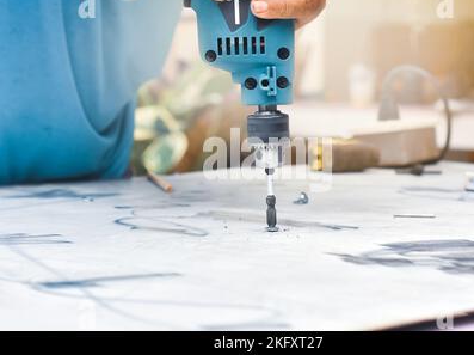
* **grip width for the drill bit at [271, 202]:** 0.8 centimetres
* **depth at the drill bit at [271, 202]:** 116.6 centimetres
